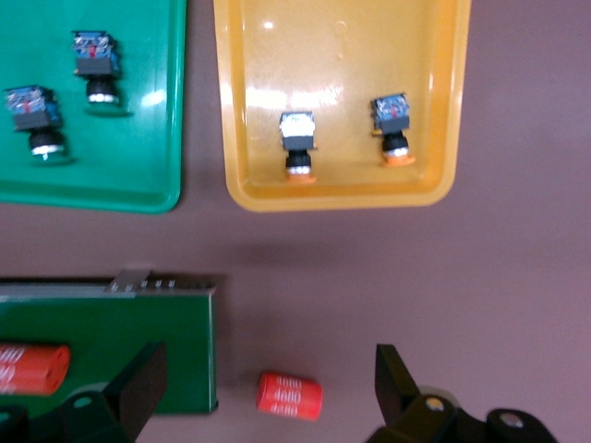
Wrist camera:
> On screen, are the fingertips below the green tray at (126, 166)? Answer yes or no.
Yes.
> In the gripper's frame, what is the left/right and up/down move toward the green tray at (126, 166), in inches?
The sideways and vertical offset from the gripper's axis to the green tray at (126, 166) is 7.2 inches to the left and 3.8 inches up.
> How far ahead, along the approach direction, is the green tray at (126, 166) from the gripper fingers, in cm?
25.6 centimeters from the fingertips.
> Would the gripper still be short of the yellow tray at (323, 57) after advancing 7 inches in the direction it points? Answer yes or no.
yes
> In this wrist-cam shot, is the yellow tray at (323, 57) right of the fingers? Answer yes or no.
yes
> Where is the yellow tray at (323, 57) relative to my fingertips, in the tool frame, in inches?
You'd move 1.7 inches to the right, 8.5 inches up and 10.2 inches forward.
